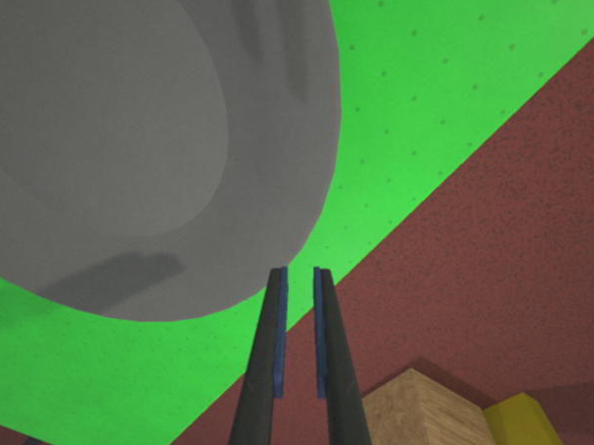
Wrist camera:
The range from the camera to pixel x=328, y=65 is 11 cm.
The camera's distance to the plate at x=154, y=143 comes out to 15 cm.
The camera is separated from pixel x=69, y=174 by 16 cm.
